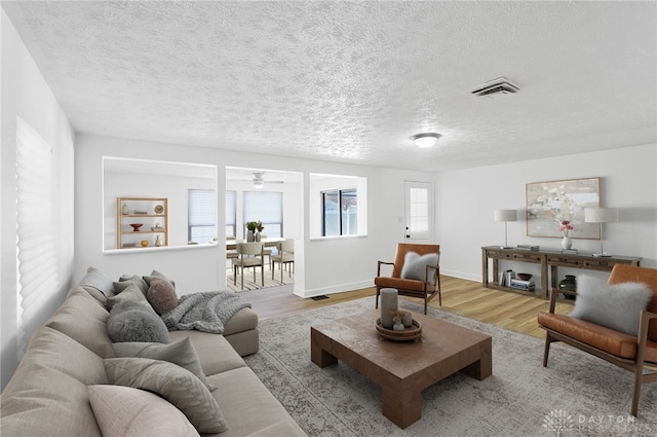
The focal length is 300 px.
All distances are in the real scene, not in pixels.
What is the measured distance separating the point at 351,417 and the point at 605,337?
1.95 metres

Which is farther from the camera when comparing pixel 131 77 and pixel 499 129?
pixel 499 129

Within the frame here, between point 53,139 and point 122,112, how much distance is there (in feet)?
2.03

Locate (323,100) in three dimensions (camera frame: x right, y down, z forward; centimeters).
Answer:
(-4, -99, 255)

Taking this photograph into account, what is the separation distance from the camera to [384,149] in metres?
4.45

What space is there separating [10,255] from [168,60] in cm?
135

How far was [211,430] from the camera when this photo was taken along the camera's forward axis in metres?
1.30

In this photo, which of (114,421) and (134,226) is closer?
(114,421)

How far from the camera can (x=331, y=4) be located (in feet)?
4.54

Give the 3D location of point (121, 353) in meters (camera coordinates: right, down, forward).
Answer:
(-1.03, 0.67, 1.51)

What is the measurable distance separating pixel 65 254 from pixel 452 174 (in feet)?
21.9

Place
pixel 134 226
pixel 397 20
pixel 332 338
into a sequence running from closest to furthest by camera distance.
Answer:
1. pixel 397 20
2. pixel 332 338
3. pixel 134 226

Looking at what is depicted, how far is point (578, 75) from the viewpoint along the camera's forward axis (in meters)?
2.15

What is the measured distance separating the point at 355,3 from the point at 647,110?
3.28 m

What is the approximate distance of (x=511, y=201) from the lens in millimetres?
5758

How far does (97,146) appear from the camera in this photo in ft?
11.8

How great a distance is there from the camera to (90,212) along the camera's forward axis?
3.56m

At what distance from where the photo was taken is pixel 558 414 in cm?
209

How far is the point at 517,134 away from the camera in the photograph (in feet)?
12.2

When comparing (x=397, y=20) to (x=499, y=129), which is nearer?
(x=397, y=20)

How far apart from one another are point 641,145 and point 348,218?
18.9 feet

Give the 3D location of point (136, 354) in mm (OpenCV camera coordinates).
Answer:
(-961, 677, 1518)

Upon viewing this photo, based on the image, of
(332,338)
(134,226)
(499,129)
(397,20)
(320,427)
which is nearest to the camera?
(397,20)
